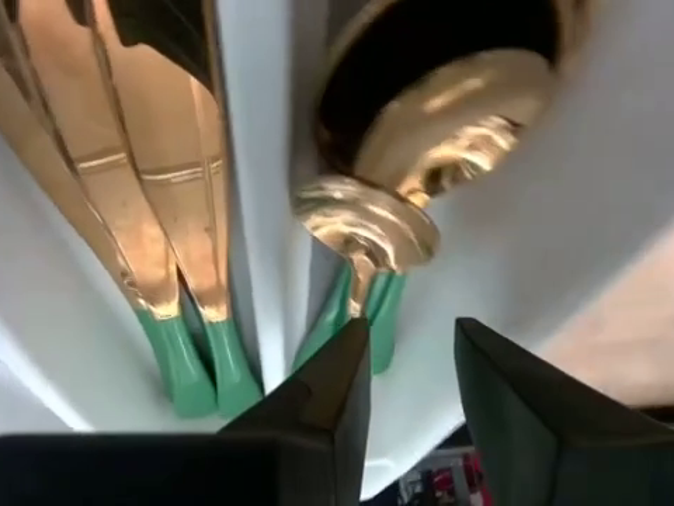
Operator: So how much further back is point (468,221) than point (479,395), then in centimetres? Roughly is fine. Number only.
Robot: 3
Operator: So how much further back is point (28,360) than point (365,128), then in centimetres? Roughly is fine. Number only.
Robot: 3
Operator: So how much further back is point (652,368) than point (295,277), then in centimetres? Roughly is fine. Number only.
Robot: 20
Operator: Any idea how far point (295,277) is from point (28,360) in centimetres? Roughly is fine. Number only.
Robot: 7
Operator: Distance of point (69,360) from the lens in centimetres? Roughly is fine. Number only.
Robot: 13
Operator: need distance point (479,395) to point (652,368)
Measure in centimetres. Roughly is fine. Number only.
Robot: 31
